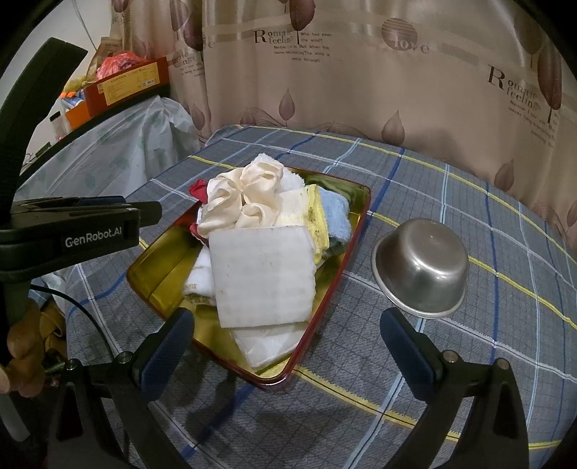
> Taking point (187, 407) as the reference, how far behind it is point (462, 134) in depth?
0.172 metres
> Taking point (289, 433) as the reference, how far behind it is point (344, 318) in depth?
0.068 metres
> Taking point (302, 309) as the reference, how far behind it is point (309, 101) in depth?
0.310 metres
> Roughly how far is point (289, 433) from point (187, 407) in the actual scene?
0.086 metres
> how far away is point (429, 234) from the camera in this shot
0.201 metres
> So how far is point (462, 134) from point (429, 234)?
0.319 metres
